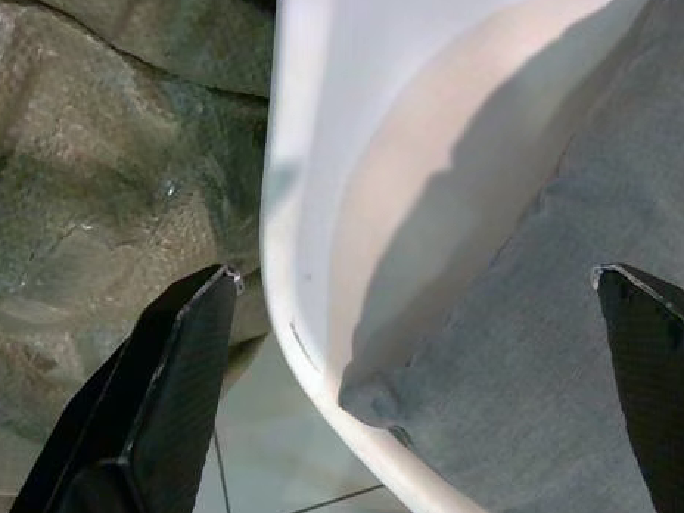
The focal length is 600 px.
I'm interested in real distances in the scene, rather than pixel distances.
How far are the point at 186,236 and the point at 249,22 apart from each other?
9.6cm

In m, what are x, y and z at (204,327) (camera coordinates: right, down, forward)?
(-0.021, 0.011, 0.096)

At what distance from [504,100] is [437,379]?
0.215 m

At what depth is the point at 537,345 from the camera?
31.6 cm

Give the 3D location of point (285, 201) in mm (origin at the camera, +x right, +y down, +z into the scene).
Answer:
(-24, -23, 256)

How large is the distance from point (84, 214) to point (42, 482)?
17.8cm

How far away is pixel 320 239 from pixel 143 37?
0.140m

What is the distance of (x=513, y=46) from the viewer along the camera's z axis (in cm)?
42.9

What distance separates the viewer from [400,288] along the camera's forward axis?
14.61 inches

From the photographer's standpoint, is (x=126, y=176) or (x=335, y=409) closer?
(x=126, y=176)

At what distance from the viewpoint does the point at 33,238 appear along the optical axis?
0.224 metres

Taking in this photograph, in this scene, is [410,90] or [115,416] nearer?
[115,416]

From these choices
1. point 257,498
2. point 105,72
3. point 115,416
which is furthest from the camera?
point 257,498

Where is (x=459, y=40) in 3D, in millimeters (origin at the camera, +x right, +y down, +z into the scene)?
(77, -143, 390)

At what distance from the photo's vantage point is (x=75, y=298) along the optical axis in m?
0.251

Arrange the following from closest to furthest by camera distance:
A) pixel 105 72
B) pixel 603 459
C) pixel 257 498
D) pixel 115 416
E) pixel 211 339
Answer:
pixel 115 416 < pixel 211 339 < pixel 105 72 < pixel 603 459 < pixel 257 498

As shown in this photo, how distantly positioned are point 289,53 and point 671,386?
150mm

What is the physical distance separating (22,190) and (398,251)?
217 mm

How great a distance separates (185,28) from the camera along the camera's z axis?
206 millimetres

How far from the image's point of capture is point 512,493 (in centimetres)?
33.5

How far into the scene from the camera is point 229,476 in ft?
2.177

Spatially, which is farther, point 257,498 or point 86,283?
point 257,498

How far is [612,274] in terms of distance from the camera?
0.108 meters
